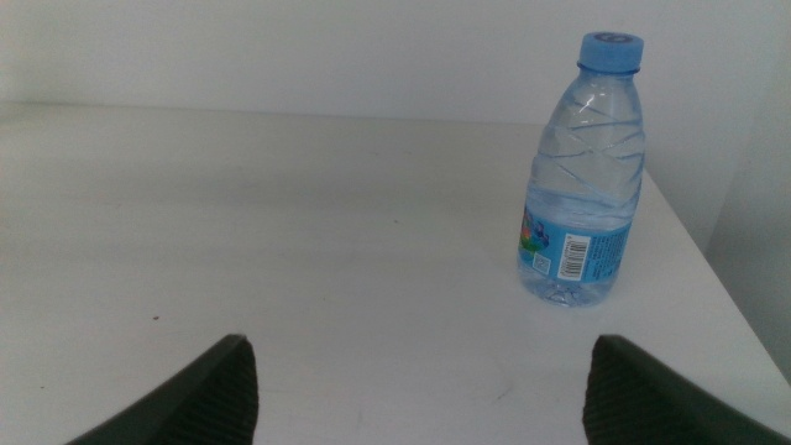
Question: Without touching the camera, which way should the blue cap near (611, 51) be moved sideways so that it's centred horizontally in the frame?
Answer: left

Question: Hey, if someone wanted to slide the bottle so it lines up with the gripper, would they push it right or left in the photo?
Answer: left

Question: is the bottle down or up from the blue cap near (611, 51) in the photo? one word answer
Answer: down

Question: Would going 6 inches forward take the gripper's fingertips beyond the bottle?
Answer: no

